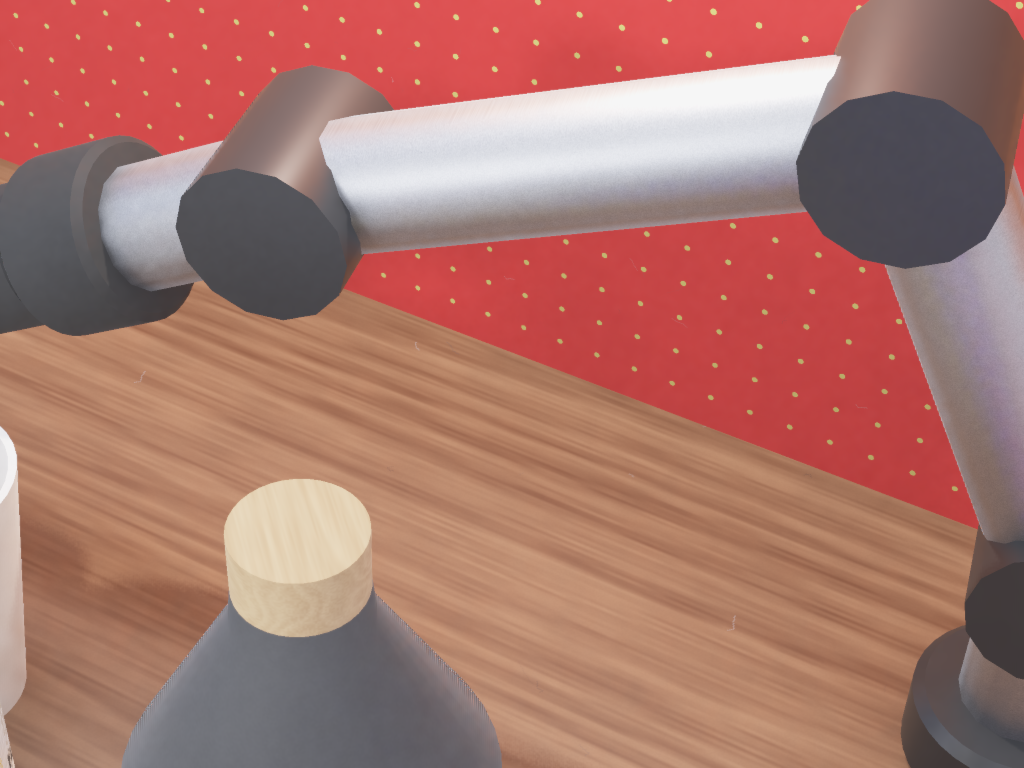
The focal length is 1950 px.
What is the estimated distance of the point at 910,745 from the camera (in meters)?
0.74

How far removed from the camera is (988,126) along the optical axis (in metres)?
0.55

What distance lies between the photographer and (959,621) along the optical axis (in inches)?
31.65

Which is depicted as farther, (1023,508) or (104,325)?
(104,325)

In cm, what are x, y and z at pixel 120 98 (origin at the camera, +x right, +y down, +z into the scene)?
(-19.2, -14.0, 95.7)

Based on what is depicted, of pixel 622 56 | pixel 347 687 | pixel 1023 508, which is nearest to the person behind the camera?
pixel 347 687

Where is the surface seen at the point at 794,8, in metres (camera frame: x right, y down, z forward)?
(0.107, -0.142, 0.739)

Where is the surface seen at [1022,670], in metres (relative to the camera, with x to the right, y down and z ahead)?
(0.177, 0.099, 0.676)

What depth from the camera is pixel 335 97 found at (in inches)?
26.11

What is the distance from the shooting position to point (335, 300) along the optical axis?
950 mm

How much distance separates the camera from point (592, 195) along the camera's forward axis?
0.61 m

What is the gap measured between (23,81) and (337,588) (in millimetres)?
658

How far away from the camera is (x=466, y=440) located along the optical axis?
877mm

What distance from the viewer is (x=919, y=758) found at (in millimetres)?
733

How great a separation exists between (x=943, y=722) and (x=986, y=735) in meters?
0.02

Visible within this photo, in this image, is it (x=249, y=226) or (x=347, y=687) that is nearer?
(x=347, y=687)

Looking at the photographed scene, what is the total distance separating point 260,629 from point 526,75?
1.519 feet

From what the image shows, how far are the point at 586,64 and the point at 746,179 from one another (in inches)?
8.91

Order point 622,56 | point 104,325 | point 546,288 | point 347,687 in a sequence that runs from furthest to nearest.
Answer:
point 546,288 → point 622,56 → point 104,325 → point 347,687

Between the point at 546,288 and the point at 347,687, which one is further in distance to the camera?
the point at 546,288

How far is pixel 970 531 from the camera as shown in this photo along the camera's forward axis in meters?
0.84

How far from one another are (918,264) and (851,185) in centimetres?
3.3

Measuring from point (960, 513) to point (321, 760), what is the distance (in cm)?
49.4
